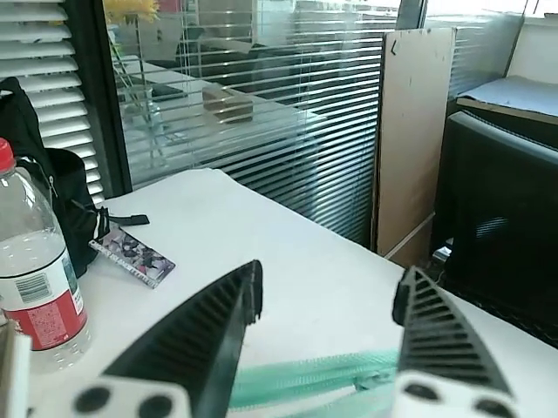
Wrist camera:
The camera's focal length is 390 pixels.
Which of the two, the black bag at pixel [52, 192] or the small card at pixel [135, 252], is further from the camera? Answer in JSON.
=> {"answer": "small card"}
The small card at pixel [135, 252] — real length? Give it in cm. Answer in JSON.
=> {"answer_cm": 9.0}
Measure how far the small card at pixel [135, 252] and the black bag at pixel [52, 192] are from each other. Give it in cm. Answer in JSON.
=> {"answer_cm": 12.4}
